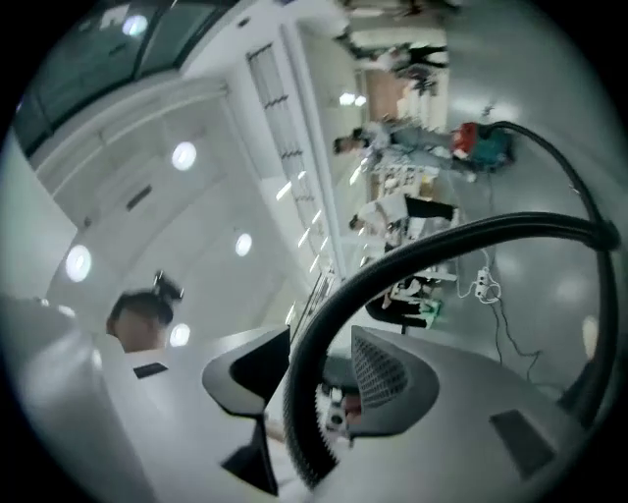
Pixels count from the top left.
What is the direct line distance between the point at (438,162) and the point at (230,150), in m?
5.25m.

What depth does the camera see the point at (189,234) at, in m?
3.47m.

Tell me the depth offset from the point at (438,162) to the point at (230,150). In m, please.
2.49m.

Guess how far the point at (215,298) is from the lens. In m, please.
4.36m.

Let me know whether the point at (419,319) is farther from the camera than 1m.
Yes.

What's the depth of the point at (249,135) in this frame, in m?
3.27m.

